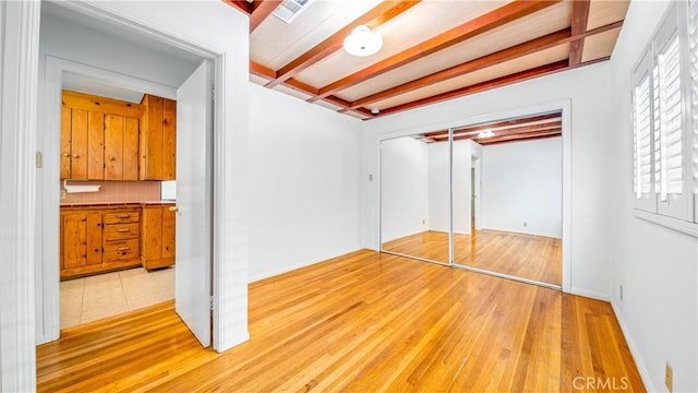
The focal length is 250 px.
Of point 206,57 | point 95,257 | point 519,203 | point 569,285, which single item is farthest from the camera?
point 519,203

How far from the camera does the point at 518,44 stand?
8.02 ft

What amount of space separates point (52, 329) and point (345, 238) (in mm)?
3426

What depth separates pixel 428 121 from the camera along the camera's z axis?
156 inches

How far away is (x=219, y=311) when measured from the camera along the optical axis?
180 cm

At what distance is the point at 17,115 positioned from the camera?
42.1 inches

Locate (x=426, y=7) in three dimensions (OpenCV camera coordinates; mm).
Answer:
(610, -1479, 1947)

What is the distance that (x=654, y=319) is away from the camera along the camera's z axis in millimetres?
1375

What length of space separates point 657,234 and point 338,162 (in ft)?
12.0

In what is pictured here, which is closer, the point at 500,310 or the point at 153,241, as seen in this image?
the point at 500,310

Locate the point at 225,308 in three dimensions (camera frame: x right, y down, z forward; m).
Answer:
(-0.90, 0.82, 1.82)

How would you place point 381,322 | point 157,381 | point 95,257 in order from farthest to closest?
point 95,257 → point 381,322 → point 157,381

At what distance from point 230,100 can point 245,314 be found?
64.0 inches

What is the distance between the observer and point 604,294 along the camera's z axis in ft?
8.46

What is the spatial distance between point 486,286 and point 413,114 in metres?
2.77

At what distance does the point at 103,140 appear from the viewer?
12.3ft

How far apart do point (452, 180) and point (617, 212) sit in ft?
5.99

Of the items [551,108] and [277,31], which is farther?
[551,108]

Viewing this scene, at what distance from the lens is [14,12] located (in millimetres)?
1062

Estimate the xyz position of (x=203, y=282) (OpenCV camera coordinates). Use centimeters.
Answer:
(-110, 65, 188)

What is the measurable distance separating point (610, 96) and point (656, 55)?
1517mm

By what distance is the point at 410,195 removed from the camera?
607 centimetres

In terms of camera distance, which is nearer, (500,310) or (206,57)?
(206,57)
